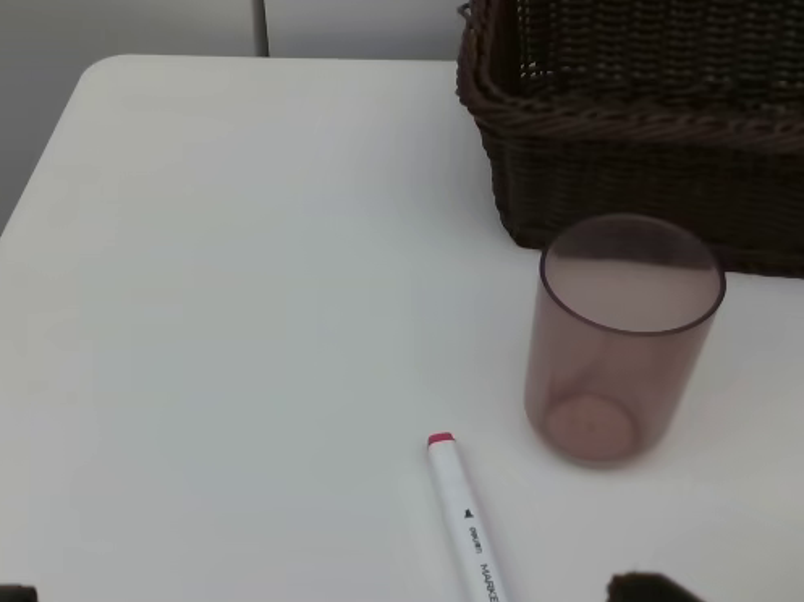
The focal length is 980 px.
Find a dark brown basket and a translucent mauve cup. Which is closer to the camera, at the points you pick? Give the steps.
Dark brown basket: pixel (622, 94), depth ≈ 61.3 cm
Translucent mauve cup: pixel (633, 288), depth ≈ 41.6 cm
Depths: 41.6 < 61.3
Closer to the camera: translucent mauve cup
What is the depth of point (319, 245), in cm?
55.8
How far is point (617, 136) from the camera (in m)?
0.448
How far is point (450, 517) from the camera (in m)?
0.427
